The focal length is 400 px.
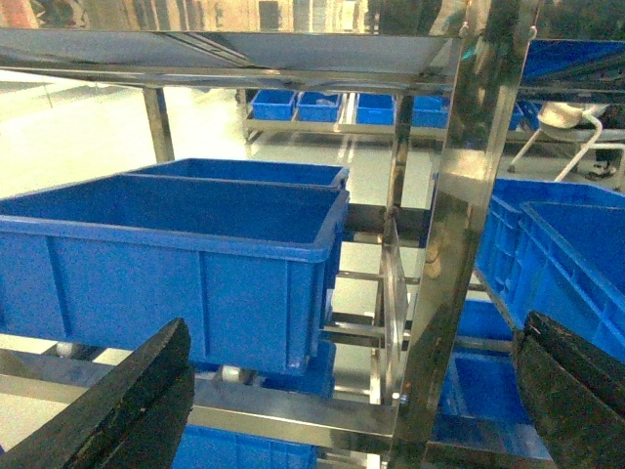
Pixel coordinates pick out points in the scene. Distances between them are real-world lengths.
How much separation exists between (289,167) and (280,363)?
0.68 meters

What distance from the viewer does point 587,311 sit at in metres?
0.40

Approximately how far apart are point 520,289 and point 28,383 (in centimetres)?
67.4

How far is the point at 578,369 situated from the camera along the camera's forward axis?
3.16 inches

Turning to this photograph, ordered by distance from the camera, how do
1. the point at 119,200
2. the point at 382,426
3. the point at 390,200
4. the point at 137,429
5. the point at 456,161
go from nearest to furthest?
1. the point at 137,429
2. the point at 456,161
3. the point at 382,426
4. the point at 119,200
5. the point at 390,200

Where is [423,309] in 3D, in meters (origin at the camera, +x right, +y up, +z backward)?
(0.084, -0.053, -0.322)

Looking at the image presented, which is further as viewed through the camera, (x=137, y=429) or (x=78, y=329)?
(x=78, y=329)

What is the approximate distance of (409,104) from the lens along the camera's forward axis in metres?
0.93

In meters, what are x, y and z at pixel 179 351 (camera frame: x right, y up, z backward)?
(-0.033, -0.025, -0.092)

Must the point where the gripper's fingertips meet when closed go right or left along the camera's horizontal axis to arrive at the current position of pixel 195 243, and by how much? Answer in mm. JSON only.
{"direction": "left", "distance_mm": 140}

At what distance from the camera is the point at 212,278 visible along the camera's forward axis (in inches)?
17.30

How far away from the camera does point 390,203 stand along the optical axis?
1.07m

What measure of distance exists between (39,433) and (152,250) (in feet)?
1.31

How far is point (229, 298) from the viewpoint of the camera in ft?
1.46

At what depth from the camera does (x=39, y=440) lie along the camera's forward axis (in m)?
0.06

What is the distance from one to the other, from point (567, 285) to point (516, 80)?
1.027 ft

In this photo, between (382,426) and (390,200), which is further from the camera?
(390,200)

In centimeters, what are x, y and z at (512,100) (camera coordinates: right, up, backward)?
(11.4, 8.5, -23.3)

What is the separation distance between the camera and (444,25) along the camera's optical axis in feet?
0.72

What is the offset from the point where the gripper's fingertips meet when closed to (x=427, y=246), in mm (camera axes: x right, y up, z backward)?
(70, 20, -193)

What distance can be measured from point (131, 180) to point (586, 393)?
0.84 metres

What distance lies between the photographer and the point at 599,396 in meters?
0.08

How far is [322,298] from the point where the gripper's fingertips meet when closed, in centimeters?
36.5

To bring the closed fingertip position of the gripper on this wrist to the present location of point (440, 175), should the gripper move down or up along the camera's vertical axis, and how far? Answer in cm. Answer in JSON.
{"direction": "up", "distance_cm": 6.8}

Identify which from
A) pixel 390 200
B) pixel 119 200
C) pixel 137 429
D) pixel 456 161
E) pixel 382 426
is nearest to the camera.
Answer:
pixel 137 429

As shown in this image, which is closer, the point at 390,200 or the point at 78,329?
the point at 78,329

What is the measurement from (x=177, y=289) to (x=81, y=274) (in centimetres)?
12.3
